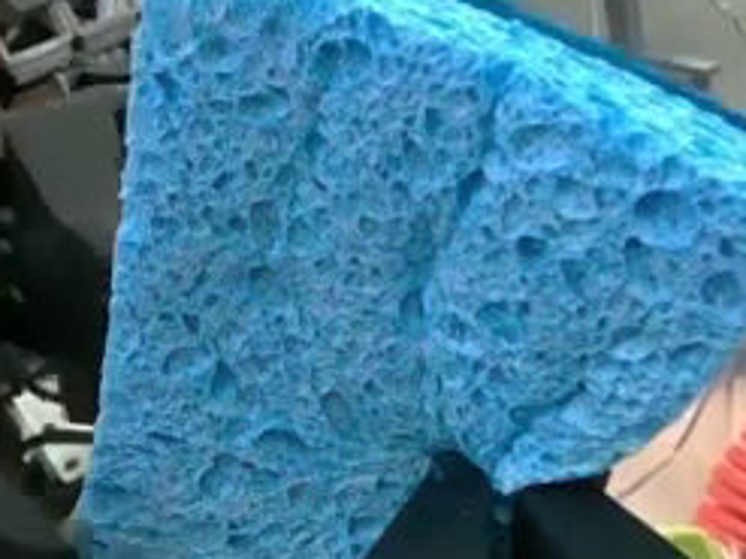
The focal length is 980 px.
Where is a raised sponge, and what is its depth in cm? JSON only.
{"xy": [415, 315], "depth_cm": 9.8}
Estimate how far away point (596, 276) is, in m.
0.089
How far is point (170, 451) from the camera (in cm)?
11.0
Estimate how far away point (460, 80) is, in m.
0.089
